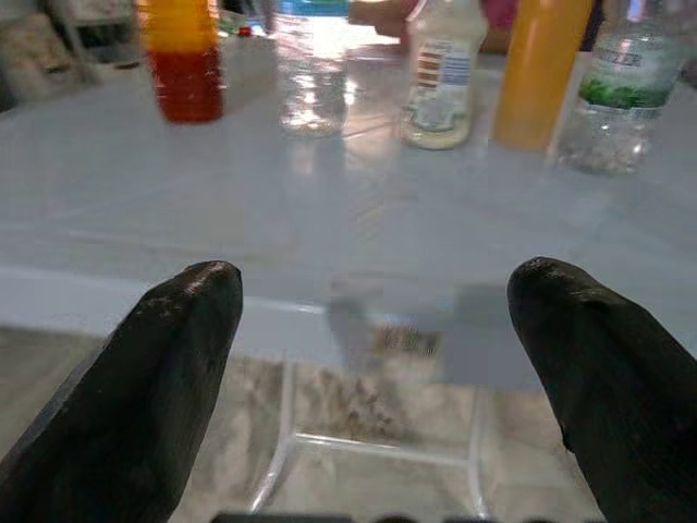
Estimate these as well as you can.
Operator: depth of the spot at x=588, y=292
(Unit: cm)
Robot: 7.8 cm
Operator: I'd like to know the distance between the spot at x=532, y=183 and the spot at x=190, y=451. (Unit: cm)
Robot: 29.6 cm
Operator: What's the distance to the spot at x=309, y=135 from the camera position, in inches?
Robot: 14.6 in
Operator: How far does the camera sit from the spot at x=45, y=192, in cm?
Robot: 27.7 cm
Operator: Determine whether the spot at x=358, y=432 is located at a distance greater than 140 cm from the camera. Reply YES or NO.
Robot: NO
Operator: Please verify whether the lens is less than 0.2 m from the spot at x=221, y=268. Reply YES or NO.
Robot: YES
